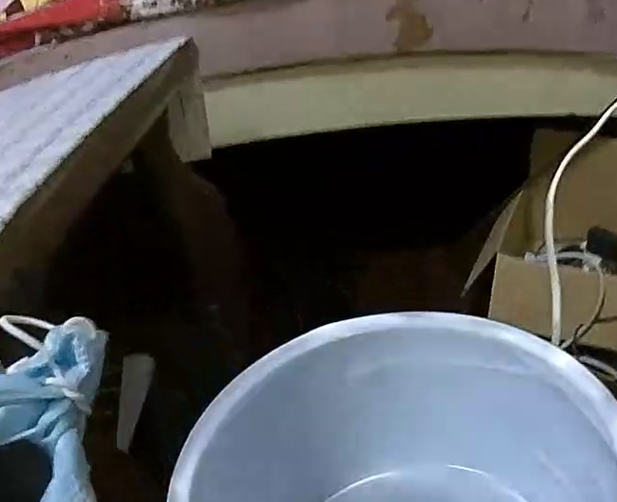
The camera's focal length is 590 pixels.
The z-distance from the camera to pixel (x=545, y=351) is 0.104 m.
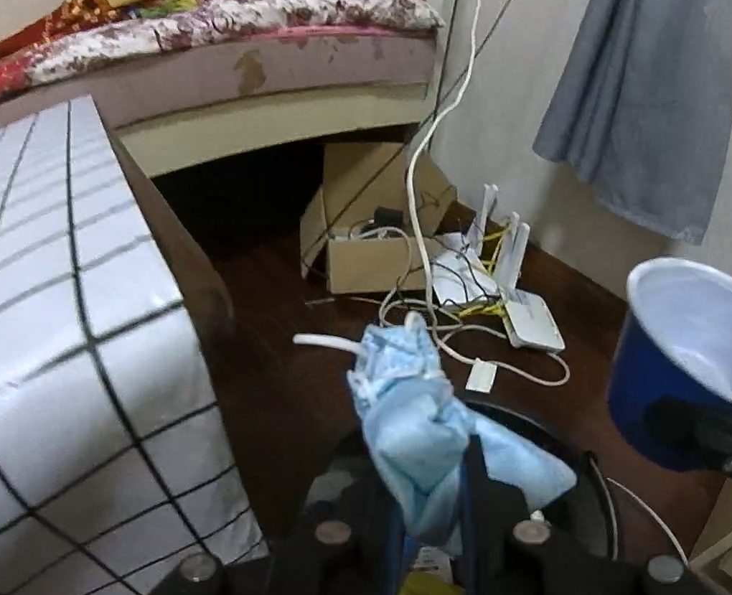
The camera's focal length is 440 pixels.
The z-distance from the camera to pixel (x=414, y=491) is 0.094 m.
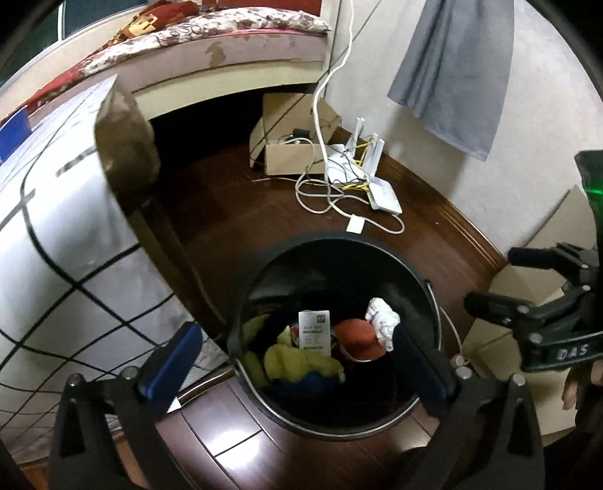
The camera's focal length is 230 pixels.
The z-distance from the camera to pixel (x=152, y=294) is 0.088 m.
